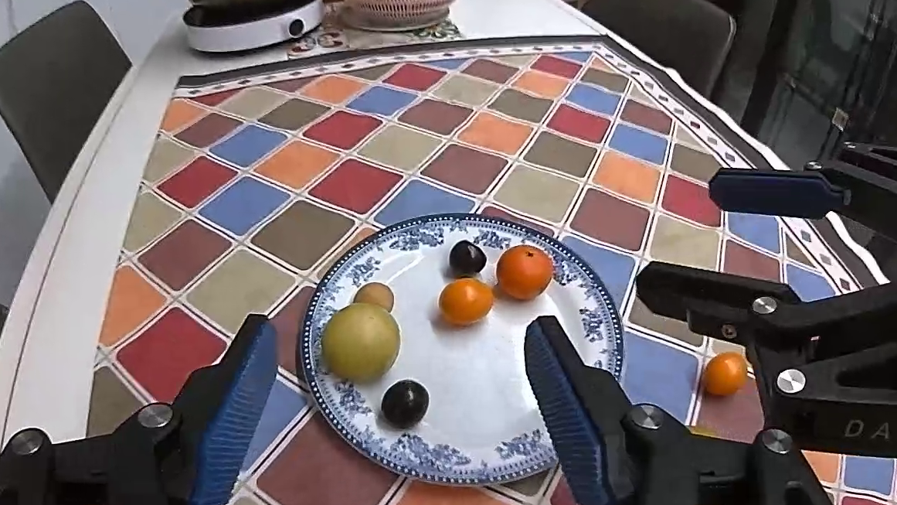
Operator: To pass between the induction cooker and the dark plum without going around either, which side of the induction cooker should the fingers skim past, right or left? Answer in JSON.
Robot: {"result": "right"}
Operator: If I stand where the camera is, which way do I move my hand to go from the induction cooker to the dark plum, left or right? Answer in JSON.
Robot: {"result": "right"}
